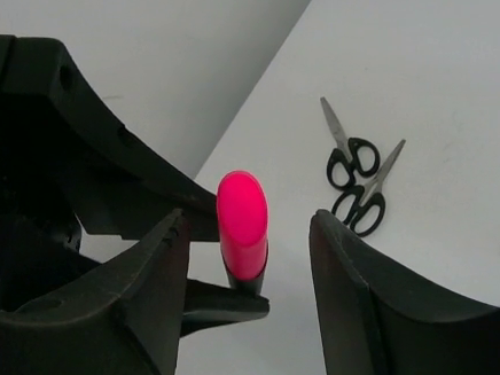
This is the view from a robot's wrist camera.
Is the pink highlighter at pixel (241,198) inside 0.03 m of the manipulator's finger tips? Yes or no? Yes.
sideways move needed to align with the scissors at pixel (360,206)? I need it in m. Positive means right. +0.113
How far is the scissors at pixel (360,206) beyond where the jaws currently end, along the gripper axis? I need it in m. 0.186
